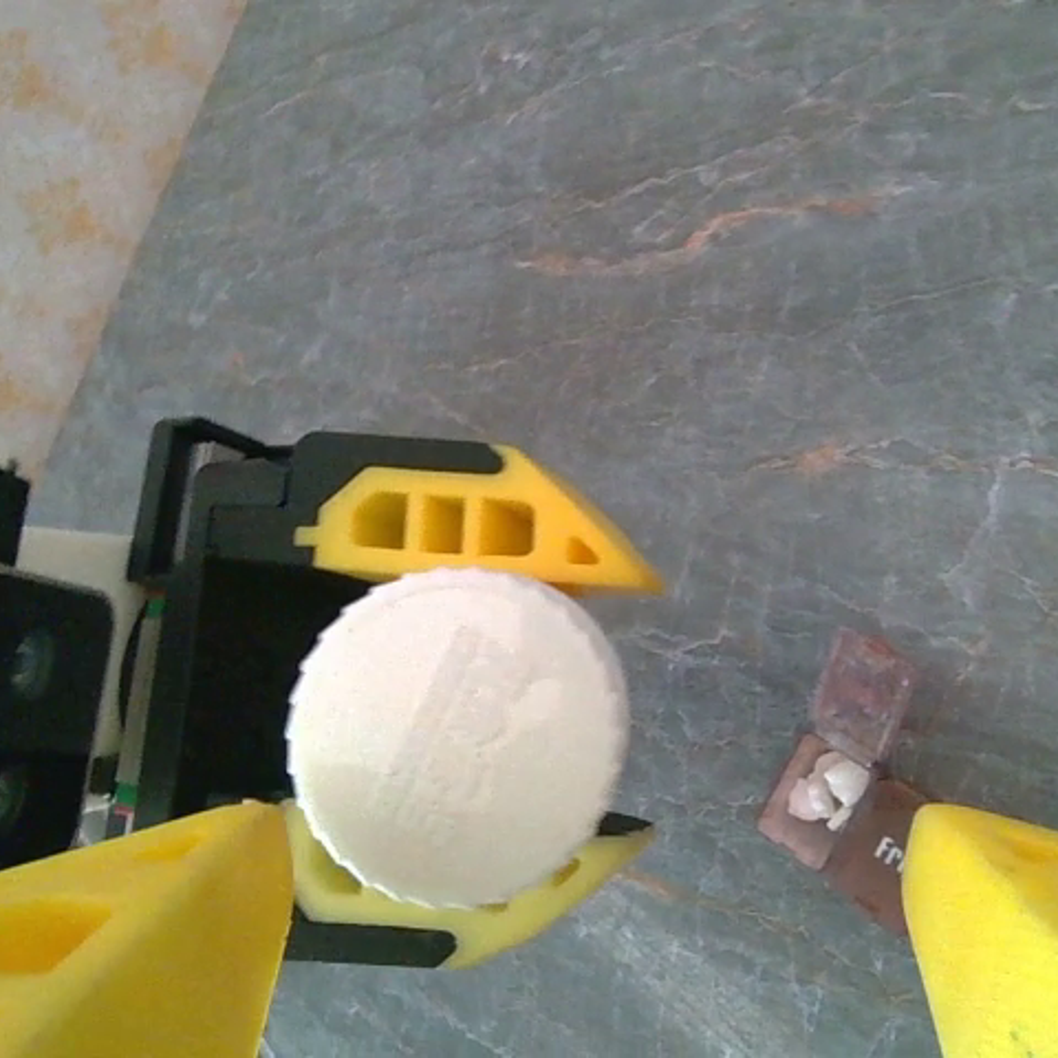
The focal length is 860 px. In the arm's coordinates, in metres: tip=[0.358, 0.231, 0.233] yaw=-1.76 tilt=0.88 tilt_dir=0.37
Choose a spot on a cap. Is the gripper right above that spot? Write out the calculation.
Cap: pixel (459, 735)
Spot straight below the gripper: (969, 785)
Gap right in the image ~ -0.018 m
Gap up in the image ~ 0.012 m
Image right, in the arm's axes = (cos(yaw), sin(yaw)) = (cos(-1.76), sin(-1.76)) = (-0.188, -0.982)
Image up, in the arm's axes = (-sin(yaw), cos(yaw)) = (0.982, -0.188)
Move = gap right * image right + gap up * image up = -0.018 * (-0.188, -0.982) + 0.012 * (0.982, -0.188) = (0.015, 0.015) m
New position = tip + move = (0.358, 0.231) + (0.015, 0.015) = (0.373, 0.246) m
Length of the move = sqrt(0.015**2 + 0.015**2) = 0.021 m
Lined up (within 0.02 m)? 0.021 >= 0.02, so no
